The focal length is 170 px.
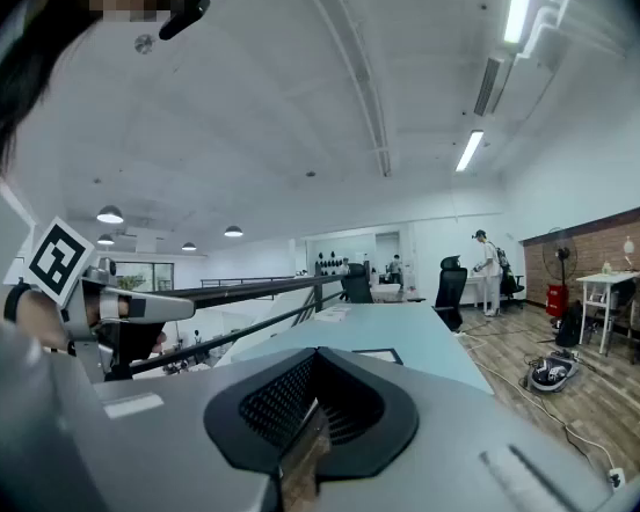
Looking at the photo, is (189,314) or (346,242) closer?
(189,314)

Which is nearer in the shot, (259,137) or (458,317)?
(458,317)

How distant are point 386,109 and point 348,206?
2523 mm

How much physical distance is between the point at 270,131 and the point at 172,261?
18.508ft

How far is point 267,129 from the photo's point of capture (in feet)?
8.489

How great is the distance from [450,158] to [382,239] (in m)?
3.129

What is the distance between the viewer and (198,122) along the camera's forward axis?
209.9 cm

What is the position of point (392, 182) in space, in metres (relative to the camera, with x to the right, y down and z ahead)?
(1.806, -1.853, 4.004)

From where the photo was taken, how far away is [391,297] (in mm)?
2211

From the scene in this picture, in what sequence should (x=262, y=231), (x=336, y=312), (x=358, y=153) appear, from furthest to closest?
(x=262, y=231), (x=358, y=153), (x=336, y=312)

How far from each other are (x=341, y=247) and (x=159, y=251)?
19.555 feet

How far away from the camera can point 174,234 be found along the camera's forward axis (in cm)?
495.3

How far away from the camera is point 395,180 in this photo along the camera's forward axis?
397.4 centimetres

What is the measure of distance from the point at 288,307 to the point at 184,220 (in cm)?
516.8

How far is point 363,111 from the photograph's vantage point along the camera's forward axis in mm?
2172

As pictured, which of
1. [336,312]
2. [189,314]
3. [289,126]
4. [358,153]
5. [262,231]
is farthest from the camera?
[262,231]

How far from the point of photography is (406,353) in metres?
0.504

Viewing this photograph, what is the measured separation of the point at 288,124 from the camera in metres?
2.535

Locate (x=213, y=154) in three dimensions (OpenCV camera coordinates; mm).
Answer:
(-2130, -2063, 2923)

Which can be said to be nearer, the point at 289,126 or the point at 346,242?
the point at 289,126

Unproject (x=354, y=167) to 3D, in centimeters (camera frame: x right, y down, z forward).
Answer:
(83.6, -218.4, 398.8)

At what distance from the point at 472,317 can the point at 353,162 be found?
4170mm

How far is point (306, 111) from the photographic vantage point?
2326mm
